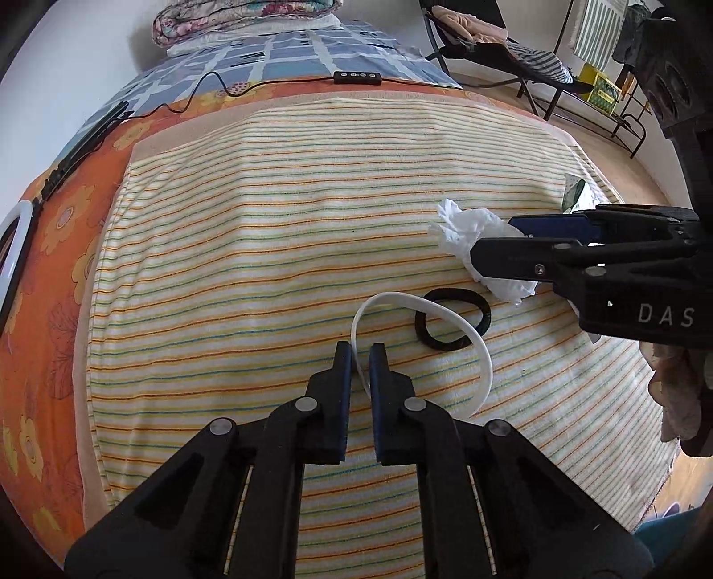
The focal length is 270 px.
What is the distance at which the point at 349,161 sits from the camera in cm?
19.1

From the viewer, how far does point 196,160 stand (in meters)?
0.184

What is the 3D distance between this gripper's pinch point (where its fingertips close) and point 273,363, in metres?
0.041

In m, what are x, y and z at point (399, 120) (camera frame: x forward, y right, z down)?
(0.228, 0.040, -0.153)

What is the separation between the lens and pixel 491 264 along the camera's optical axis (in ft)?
0.371

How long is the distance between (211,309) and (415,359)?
108 millimetres

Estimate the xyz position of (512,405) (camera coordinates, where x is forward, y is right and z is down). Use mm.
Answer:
(119, 83, 67)

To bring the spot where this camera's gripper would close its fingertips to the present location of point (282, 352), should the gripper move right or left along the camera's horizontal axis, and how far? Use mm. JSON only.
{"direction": "left", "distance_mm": 35}

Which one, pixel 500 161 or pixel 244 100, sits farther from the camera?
pixel 244 100

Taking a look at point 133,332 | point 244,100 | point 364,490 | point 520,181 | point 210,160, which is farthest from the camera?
point 244,100

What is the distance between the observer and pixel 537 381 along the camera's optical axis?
12.6 centimetres

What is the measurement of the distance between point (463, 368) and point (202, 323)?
13.6 centimetres

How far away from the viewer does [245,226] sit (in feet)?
0.501

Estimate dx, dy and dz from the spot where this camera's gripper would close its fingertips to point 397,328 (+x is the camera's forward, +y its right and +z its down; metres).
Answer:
(0.004, 0.020, -0.011)

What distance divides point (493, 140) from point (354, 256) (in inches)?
8.49

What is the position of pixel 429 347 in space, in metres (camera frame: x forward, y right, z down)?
(0.132, 0.036, 0.033)

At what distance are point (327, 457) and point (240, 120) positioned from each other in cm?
26.5

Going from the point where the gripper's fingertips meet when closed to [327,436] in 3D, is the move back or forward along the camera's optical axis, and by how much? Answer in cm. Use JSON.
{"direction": "back", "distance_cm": 6.5}

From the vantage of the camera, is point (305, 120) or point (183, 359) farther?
point (305, 120)

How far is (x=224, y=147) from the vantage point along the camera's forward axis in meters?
0.187

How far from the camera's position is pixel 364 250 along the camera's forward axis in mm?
154

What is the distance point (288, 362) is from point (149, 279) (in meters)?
0.106

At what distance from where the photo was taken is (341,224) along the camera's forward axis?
16.2cm

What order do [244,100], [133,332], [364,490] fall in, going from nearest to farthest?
[364,490], [133,332], [244,100]

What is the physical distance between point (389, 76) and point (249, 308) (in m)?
0.482

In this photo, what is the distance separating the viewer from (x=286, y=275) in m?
0.143
